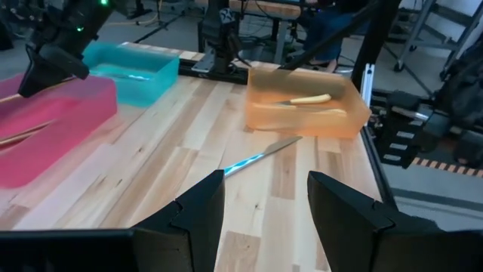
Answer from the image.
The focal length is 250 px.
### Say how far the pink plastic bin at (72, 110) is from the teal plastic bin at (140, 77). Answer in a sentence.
The estimated distance from the teal plastic bin at (140, 77) to the pink plastic bin at (72, 110) is 27.7 cm.

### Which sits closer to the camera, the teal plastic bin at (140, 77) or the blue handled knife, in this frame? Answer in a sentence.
When the teal plastic bin at (140, 77) and the blue handled knife are compared by distance to the camera, the closer is the blue handled knife.

